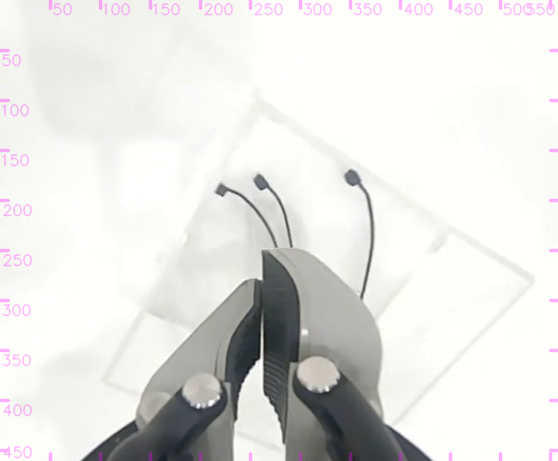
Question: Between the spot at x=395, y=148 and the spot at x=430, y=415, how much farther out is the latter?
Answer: About 0.042m

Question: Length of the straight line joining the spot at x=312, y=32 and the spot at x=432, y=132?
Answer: About 0.052m

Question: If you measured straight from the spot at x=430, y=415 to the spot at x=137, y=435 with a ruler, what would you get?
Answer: About 0.163m

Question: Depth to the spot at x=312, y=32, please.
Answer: About 0.135m

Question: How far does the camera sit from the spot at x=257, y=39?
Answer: About 0.134m

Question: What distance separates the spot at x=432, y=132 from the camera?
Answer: About 0.149m

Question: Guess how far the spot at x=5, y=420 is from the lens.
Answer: About 0.170m

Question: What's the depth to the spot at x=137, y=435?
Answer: About 0.071m

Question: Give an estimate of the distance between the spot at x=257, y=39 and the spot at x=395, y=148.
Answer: About 0.058m

